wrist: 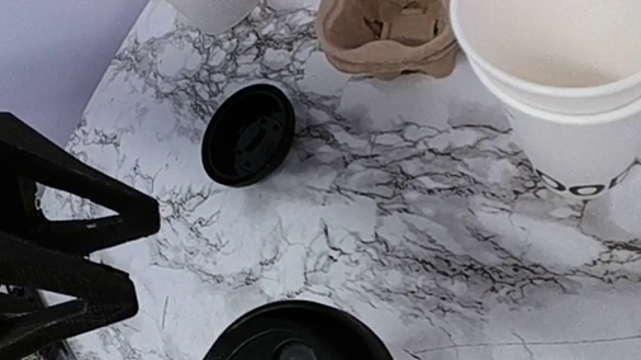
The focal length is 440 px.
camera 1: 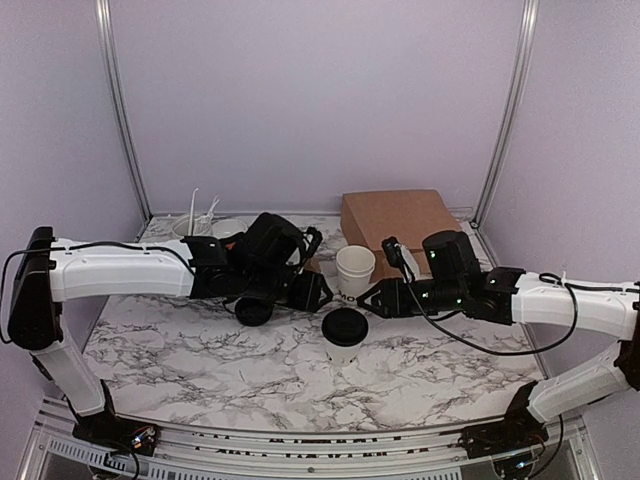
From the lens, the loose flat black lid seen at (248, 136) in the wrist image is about 36.3 cm away.
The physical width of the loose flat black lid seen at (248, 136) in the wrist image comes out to 9.1 cm.
